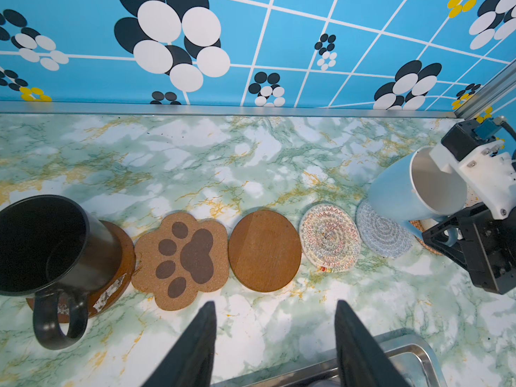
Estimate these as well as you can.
| the bare brown disc offset from gripper (L/R) | left: 0.008 m |
| fingers to the bare brown disc forward along the gripper's pointing direction | 0.204 m |
| nearest to tool tip (the tilted blue mug vs the grey-blue coaster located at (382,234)) | the tilted blue mug |
